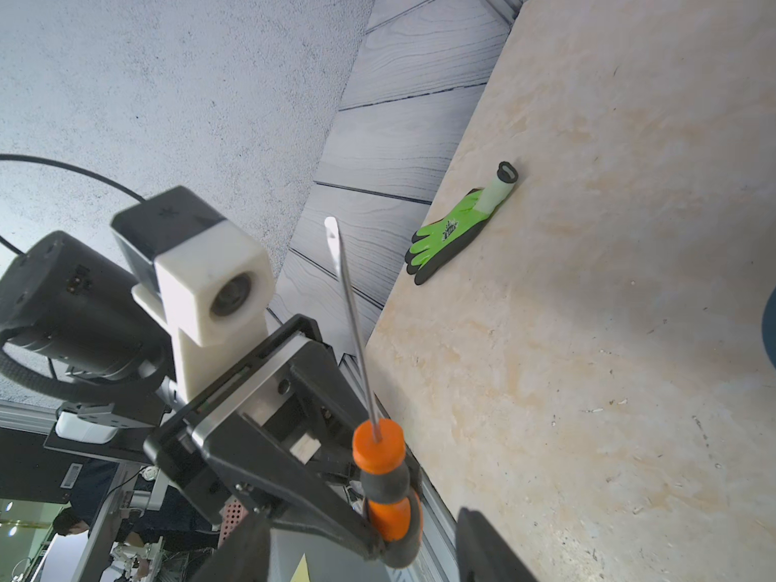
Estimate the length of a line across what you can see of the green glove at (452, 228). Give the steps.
True size: about 23.3 cm
Opposite edges: (406, 269), (518, 173)
Size in the image = sqrt((518 - 406)^2 + (269 - 173)^2) = 148 px
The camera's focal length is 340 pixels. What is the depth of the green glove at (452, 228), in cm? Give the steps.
Depth = focal length * true size / size in the image = 340 * 23.3 / 148 = 53.5 cm
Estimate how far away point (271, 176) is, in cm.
69.2
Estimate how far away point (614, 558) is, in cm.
26.5
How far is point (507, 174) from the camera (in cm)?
46.3
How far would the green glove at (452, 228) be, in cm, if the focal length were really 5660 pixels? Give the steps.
Depth = focal length * true size / size in the image = 5660 * 23.3 / 148 = 891.1 cm
